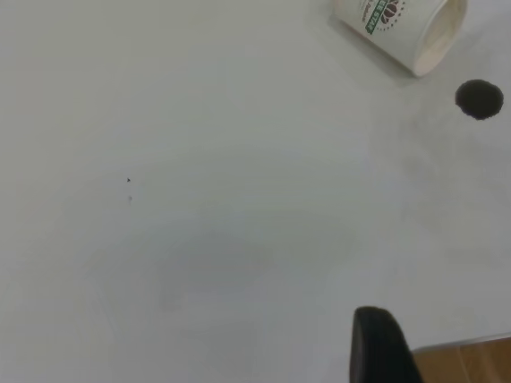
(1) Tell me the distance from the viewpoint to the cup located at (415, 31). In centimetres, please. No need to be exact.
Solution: 54 centimetres
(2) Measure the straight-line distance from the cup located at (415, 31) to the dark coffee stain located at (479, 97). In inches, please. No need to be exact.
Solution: 4 inches
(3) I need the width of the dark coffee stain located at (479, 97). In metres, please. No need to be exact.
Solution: 0.05 metres
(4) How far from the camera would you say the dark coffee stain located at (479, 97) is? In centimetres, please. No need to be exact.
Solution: 59 centimetres
